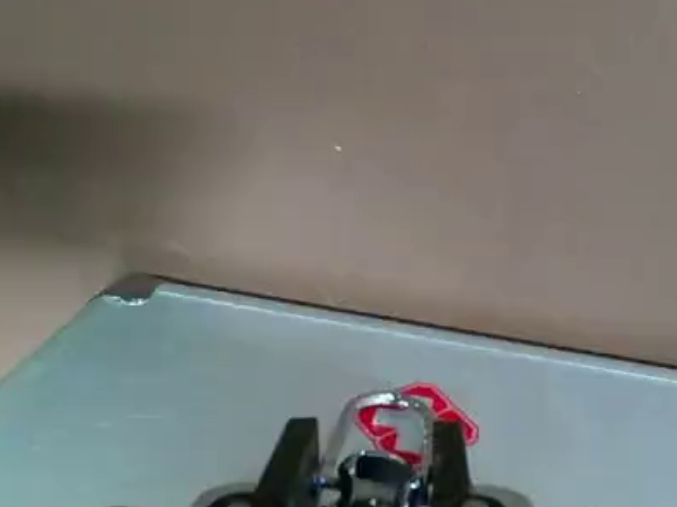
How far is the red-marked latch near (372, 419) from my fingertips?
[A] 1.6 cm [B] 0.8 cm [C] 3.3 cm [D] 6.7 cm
C

